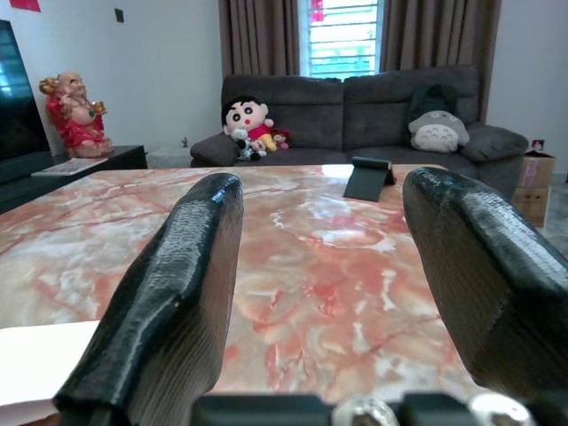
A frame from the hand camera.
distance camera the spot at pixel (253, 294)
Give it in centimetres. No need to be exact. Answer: 39 cm.
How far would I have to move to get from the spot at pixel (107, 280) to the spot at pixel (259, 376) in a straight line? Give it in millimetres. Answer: 245 mm.
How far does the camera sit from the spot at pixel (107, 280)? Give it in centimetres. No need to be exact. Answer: 43 cm.
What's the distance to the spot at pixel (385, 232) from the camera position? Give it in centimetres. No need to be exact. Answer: 51 cm.
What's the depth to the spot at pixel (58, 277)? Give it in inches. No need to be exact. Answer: 18 in.
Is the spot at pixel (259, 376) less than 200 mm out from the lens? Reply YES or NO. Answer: NO.
